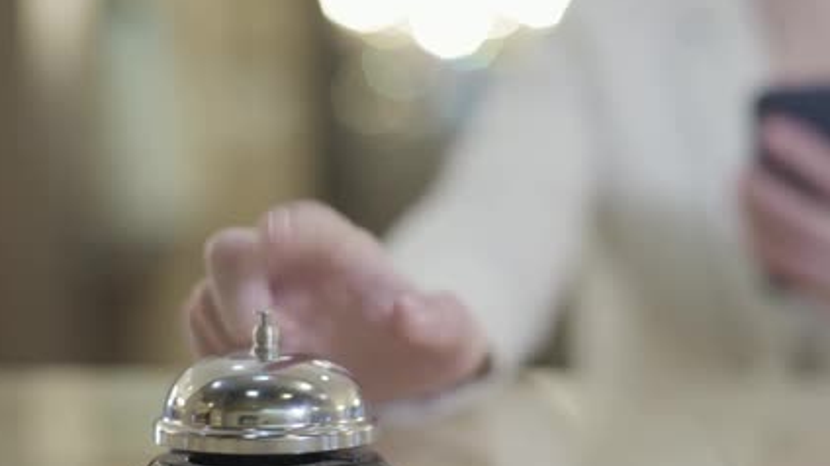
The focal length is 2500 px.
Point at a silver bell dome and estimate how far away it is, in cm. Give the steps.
Position in the image: (265, 404)
Edges: (165, 406), (363, 402)
Span in pixels = √((363 - 165)² + (406 - 402)²) = 198 px
Physical span ≈ 6.3 cm
Depth = focal length × physical span / span in pixels = 2500 × 6.3 / 198 = 79.5 cm
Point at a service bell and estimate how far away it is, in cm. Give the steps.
Position in the image: (265, 437)
Edges: (155, 437), (374, 435)
Span in pixels = √((374 - 155)² + (437 - 435)²) = 219 px
Physical span ≈ 7.0 cm
Depth = focal length × physical span / span in pixels = 2500 × 7.0 / 219 = 79.9 cm
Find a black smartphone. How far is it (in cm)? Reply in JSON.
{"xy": [829, 120], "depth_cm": 139.1}
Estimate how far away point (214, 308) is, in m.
0.87
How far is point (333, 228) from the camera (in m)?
0.87
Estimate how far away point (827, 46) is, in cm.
172.2
